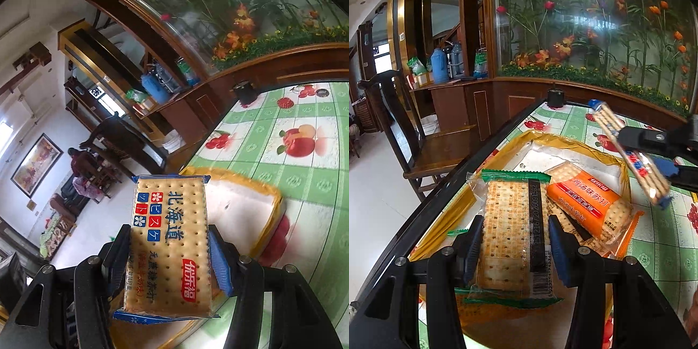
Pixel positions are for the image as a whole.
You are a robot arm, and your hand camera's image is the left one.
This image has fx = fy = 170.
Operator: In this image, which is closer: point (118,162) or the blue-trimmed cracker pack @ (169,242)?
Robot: The blue-trimmed cracker pack @ (169,242)
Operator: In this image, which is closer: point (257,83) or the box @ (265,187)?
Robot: The box @ (265,187)
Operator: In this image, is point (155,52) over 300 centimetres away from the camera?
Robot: No
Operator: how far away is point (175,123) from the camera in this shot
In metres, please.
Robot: About 1.611 metres
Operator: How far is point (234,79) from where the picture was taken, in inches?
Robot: About 39.2 inches
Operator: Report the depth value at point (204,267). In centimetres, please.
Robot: About 8.9 centimetres
